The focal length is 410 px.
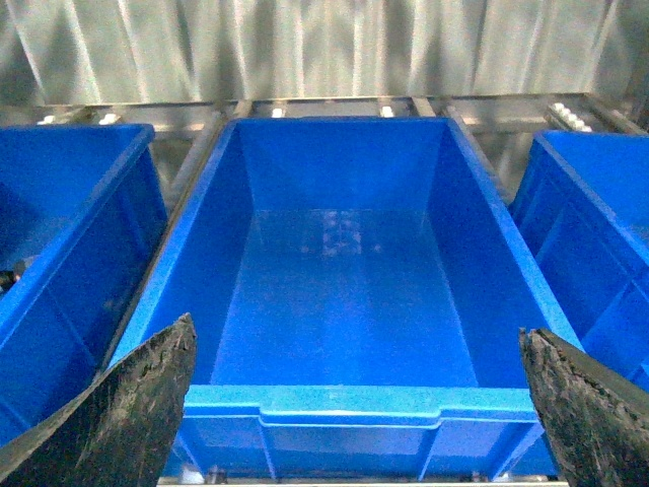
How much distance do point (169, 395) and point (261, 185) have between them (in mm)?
682

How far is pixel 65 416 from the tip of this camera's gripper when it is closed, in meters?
0.061

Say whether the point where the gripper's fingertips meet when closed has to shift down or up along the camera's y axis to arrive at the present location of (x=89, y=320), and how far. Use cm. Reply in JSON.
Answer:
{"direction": "down", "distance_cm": 6.0}

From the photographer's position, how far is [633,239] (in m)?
0.397

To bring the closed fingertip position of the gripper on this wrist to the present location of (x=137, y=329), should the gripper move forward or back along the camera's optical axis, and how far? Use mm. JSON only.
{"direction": "forward", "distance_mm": 235}

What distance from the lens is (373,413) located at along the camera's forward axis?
0.270 meters

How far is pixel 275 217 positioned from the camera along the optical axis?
76.0 cm

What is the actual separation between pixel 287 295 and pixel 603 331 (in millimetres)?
395

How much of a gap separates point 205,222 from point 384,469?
0.339 metres

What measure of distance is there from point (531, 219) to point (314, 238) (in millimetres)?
343

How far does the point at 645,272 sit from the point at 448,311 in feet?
0.781

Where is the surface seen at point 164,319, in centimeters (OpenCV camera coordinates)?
(-14.6, 6.5, 36.7)

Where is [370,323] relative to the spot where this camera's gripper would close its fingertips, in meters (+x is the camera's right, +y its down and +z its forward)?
(0.055, 0.081, 0.457)

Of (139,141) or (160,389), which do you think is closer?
(160,389)

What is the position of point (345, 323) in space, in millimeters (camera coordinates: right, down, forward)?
(28, 104, 558)

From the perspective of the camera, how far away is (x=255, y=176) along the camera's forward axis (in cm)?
73.7

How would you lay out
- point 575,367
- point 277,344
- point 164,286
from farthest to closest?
point 277,344
point 164,286
point 575,367

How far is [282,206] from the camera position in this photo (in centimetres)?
77.1

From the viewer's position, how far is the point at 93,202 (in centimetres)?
46.4

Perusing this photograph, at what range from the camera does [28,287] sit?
0.369m

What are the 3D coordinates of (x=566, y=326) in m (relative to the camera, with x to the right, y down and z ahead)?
(0.198, 0.064, 0.328)

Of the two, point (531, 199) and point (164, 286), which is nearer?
point (164, 286)

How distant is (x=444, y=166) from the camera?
2.183ft

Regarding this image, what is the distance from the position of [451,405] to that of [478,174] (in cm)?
35.4

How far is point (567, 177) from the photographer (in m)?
0.503

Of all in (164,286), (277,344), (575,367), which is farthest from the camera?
(277,344)

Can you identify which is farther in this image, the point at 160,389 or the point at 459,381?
the point at 459,381
